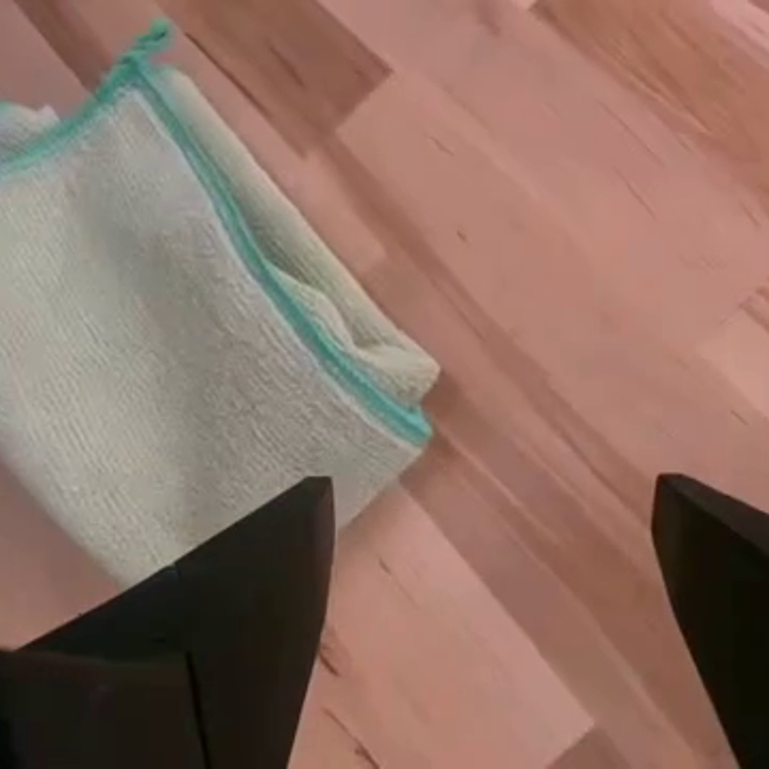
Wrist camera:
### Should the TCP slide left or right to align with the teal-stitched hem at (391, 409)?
left

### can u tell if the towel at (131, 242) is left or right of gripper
left

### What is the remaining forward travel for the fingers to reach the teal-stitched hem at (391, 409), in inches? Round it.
4 in

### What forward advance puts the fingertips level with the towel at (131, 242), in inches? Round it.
5 in

